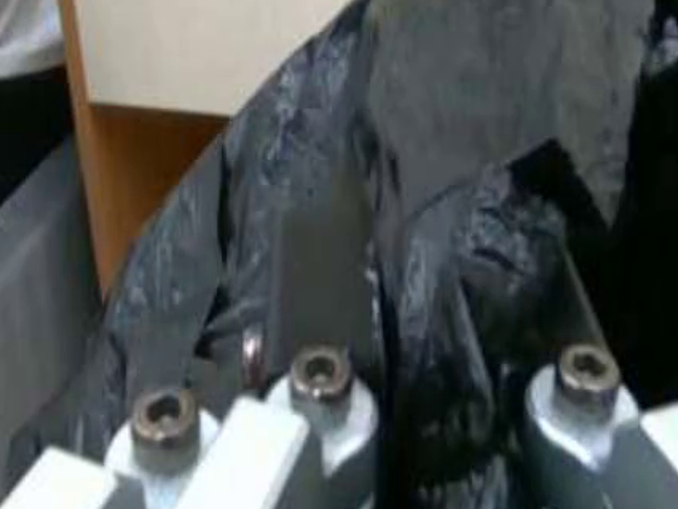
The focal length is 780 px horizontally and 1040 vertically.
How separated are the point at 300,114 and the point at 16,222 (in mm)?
521

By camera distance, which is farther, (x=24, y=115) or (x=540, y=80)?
(x=24, y=115)

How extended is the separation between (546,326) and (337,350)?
29 millimetres

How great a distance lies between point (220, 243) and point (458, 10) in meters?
0.051

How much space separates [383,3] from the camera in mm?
141

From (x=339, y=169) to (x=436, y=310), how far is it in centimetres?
3.0

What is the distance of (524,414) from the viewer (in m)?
0.101

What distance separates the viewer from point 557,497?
0.319 ft

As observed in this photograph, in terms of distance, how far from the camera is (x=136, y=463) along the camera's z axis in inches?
3.61

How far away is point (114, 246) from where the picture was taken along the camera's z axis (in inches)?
23.05

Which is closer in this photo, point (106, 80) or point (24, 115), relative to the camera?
point (106, 80)

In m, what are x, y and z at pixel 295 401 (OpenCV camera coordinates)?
(-0.005, 0.013, 0.096)

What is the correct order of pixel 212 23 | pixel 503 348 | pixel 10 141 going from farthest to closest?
1. pixel 10 141
2. pixel 212 23
3. pixel 503 348

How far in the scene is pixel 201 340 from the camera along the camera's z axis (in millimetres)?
128

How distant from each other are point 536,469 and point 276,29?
391 millimetres

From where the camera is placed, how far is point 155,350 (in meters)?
0.128

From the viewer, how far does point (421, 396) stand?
0.336ft

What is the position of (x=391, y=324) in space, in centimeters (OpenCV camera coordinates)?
(0.7, 0.7, 10.6)

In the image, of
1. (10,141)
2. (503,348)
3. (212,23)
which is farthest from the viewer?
(10,141)

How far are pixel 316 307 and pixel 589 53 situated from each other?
0.054 metres

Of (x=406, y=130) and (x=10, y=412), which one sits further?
(x=10, y=412)

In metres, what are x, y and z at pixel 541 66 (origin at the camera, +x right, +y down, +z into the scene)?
(0.032, -0.022, 0.121)

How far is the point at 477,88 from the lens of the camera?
4.80 inches
